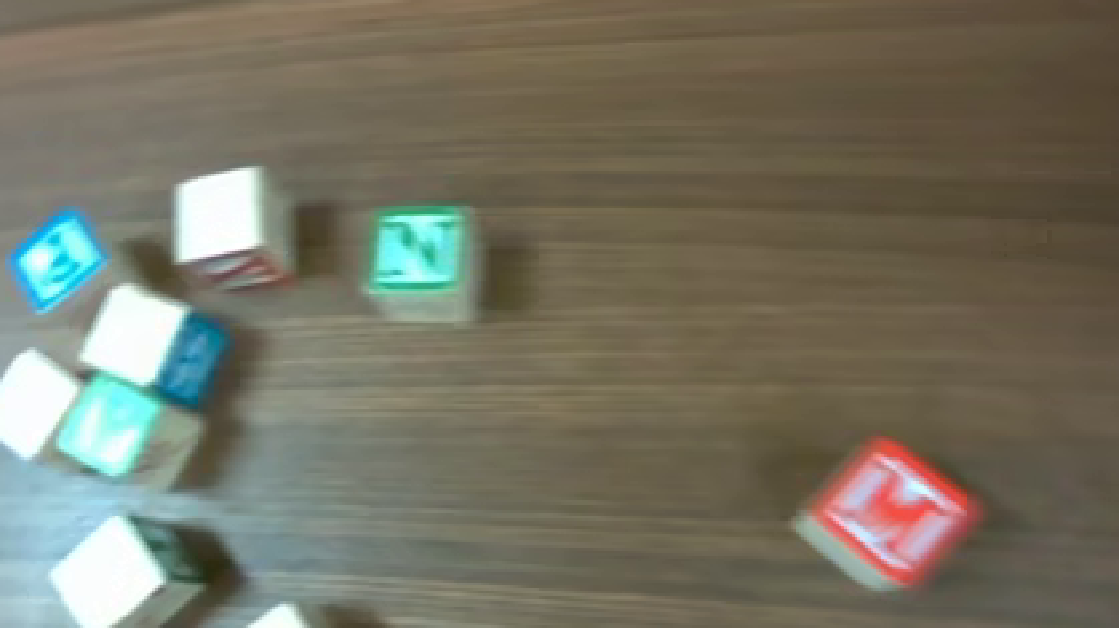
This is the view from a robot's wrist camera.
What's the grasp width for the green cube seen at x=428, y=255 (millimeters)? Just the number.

35

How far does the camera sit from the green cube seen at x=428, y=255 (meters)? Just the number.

0.279

